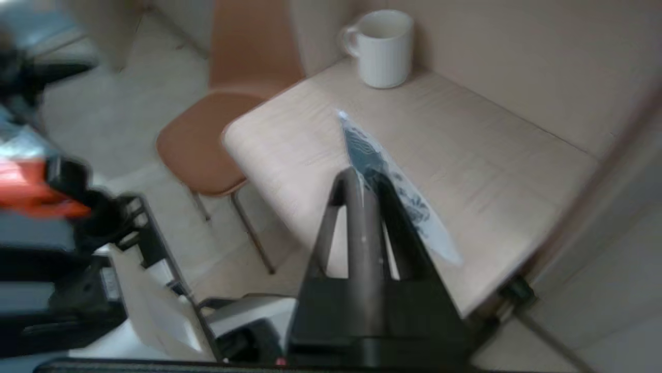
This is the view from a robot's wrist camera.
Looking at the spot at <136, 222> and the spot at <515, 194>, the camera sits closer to the spot at <515, 194>.
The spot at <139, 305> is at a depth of 36.8 cm.
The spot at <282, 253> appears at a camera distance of 130.0 cm.
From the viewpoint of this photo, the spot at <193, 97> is 202.2 cm away.
